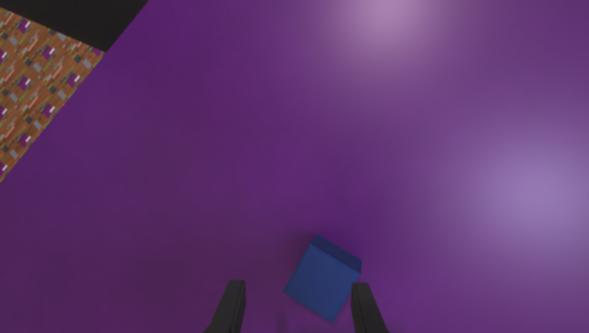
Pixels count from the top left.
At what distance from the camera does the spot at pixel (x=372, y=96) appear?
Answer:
About 206 millimetres
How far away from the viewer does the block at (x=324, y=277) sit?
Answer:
About 182 millimetres
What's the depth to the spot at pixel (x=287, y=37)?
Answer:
About 216 millimetres
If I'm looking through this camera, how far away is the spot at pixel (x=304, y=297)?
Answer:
About 184 millimetres
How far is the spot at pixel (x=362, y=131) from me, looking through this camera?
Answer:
About 208 millimetres
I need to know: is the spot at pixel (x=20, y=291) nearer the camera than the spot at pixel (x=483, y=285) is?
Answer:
No
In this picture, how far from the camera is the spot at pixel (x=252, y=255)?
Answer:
About 221 millimetres
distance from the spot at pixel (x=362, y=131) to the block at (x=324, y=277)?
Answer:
About 84 millimetres
